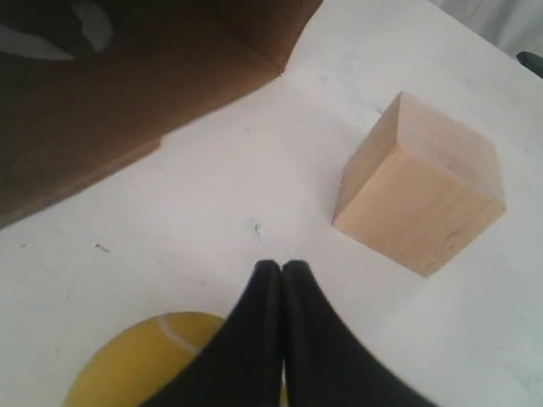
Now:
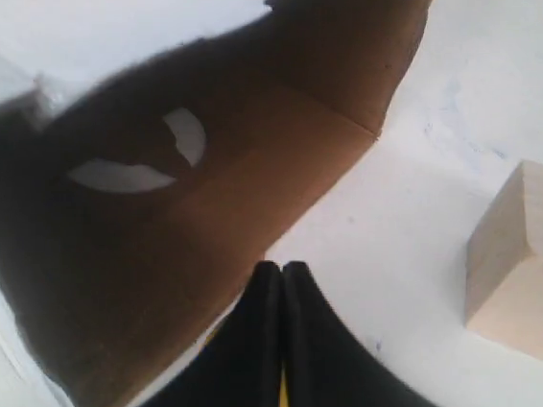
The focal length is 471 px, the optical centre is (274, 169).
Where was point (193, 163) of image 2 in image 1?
[97, 49]
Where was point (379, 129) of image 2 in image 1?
[283, 66]
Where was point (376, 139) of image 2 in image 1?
[279, 75]
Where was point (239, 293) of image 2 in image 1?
[129, 164]
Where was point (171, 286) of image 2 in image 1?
[59, 141]
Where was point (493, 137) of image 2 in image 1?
[377, 99]
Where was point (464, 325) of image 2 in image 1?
[331, 223]
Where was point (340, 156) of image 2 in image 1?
[243, 79]
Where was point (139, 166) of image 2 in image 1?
[37, 37]
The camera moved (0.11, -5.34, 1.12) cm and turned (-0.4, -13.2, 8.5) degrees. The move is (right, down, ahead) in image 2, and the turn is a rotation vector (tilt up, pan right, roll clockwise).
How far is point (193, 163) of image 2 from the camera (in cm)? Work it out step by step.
Match in image 1: (97, 49)
Lens distortion: small
Without the rotation = (97, 49) rotated by (0.4, 13.2, -8.5) degrees = (198, 71)
Parallax in y = 71 - 163 = -92 px
Pixels from centre = 71 - 169 = -98 px
Depth = (focal length × move down - pixels from centre × move ahead) / parallax = (471 × (-5.34) - (-98) × 1.12) / (-92) = (-2515.14 - (-109.76)) / (-92) = -2405.38 / (-92) = 26.1 cm
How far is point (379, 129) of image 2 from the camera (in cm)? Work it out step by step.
Match in image 1: (283, 66)
Lens distortion: small
Without the rotation = (283, 66) rotated by (0.4, 13.2, -8.5) degrees = (377, 51)
Parallax in y = 51 - 129 = -78 px
Pixels from centre = 51 - 169 = -118 px
Depth = (focal length × move down - pixels from centre × move ahead) / parallax = (471 × (-5.34) - (-118) × 1.12) / (-78) = (-2515.14 - (-132.16)) / (-78) = -2382.98 / (-78) = 30.6 cm
